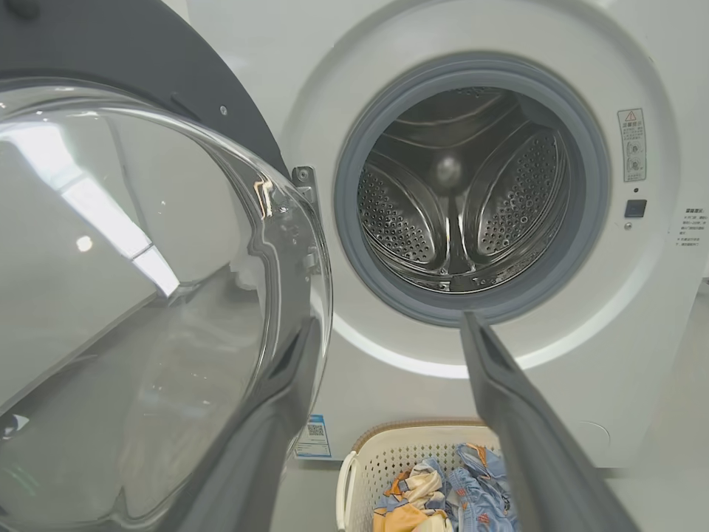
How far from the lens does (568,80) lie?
1.192ft

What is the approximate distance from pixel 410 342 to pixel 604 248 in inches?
11.03

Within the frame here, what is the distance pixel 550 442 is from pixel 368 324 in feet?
1.50

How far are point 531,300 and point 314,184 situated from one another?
317 millimetres

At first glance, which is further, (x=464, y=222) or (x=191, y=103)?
(x=464, y=222)

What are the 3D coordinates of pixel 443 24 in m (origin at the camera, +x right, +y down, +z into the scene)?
(0.089, -0.242, 0.364)

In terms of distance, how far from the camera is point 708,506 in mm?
481

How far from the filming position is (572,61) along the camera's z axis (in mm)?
355

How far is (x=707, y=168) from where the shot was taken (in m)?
0.35

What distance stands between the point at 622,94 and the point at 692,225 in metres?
0.17

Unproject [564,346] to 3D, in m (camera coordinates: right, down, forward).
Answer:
(0.285, 0.110, 0.464)

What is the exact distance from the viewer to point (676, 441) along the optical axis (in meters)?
0.59

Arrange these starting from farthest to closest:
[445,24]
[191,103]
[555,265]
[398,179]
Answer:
[398,179] → [555,265] → [445,24] → [191,103]

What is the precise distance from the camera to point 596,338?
17.56 inches

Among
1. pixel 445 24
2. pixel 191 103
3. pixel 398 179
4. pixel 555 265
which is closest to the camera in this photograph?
pixel 191 103

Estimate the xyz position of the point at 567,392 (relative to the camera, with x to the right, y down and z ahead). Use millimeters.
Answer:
(304, 181, 484)

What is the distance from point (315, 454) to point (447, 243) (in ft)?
1.60

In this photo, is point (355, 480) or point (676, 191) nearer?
point (676, 191)

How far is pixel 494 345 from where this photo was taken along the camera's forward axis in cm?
8.6

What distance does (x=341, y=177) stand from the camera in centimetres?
44.6

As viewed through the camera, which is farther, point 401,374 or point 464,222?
point 464,222

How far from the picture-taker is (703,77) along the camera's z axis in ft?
1.07

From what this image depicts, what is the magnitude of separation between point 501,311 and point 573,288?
0.315 ft
